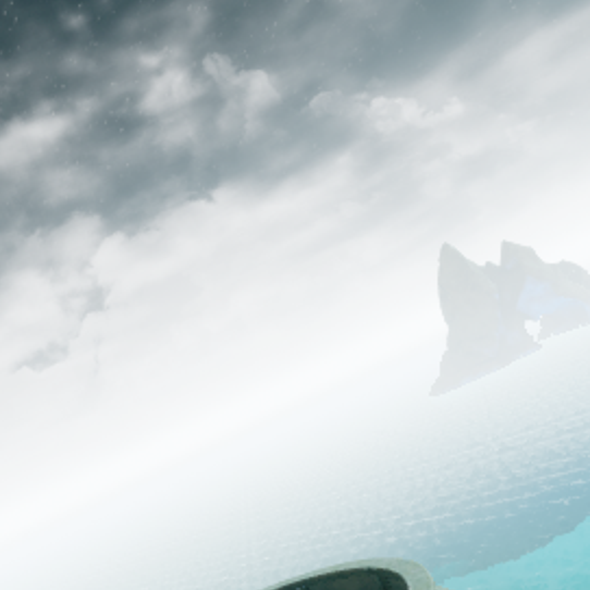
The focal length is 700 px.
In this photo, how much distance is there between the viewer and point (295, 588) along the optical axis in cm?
2727

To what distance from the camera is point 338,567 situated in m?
26.7

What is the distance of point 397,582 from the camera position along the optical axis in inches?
951

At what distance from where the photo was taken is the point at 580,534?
2264 inches
